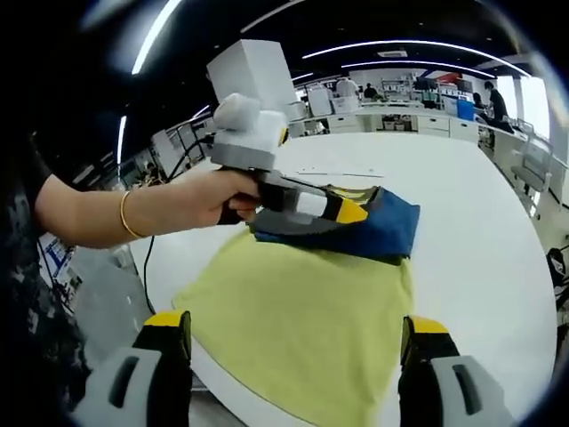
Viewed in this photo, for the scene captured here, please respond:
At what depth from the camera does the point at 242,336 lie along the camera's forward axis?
0.706ft

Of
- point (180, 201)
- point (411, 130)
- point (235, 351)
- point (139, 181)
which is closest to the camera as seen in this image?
point (180, 201)

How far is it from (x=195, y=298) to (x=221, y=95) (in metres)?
3.479

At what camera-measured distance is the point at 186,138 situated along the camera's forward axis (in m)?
4.921

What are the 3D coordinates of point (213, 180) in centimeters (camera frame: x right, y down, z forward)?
(-7.4, -4.5, 15.8)

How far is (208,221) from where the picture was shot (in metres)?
0.179

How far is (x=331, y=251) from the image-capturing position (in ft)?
0.980

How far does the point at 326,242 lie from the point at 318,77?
22.684 ft

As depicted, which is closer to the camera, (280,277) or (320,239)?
(280,277)

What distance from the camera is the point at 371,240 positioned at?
28.2 cm

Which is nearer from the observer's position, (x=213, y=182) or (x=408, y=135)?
(x=213, y=182)

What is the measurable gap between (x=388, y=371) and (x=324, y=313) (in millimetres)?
109

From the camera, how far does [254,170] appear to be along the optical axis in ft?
0.560

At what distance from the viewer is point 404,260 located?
22.9 centimetres

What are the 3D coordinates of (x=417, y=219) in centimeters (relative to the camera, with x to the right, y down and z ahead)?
(22.3, -1.8, 28.6)

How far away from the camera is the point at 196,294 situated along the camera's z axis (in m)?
0.297

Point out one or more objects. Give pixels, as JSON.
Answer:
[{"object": "white table", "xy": [480, 205]}, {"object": "cable", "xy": [148, 257]}]

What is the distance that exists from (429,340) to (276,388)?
0.565 ft
